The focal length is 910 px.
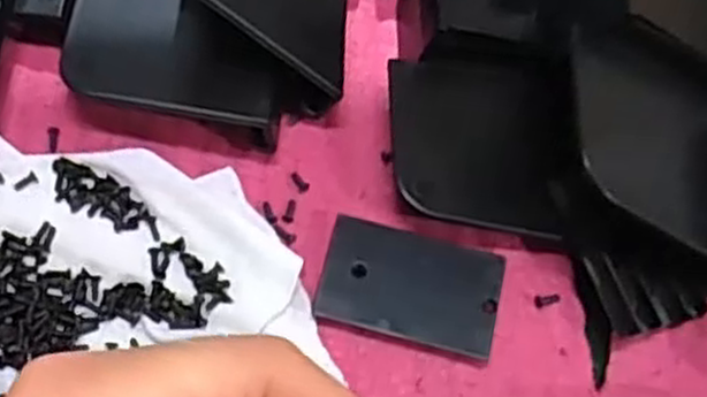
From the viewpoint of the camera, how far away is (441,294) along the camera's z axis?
0.288 metres

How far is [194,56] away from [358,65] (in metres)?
0.060

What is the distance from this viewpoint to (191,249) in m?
0.286

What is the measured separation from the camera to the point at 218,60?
0.311 metres

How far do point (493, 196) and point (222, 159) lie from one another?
9.0cm

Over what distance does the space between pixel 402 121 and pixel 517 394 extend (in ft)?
0.310

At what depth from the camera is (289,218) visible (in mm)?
300

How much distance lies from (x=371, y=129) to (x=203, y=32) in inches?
2.61

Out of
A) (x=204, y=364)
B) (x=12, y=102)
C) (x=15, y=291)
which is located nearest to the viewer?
(x=204, y=364)

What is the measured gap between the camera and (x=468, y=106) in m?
0.317

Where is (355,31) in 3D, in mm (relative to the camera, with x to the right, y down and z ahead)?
(0, -61, 341)

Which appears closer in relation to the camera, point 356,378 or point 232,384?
point 232,384

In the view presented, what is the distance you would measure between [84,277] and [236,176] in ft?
0.199

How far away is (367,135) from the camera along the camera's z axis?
12.60 inches

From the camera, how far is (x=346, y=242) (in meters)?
0.292

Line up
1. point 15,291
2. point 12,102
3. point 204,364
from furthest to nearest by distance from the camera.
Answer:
point 12,102, point 15,291, point 204,364

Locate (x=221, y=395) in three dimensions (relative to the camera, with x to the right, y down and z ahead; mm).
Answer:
(-25, 38, 173)

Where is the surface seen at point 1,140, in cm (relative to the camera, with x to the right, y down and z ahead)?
(-11.7, -1.9, 29.5)

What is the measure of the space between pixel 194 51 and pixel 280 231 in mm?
69

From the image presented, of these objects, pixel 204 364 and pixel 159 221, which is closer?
pixel 204 364

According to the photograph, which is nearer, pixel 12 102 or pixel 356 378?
pixel 356 378

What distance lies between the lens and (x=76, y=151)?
0.301 metres

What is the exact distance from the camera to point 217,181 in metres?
0.301
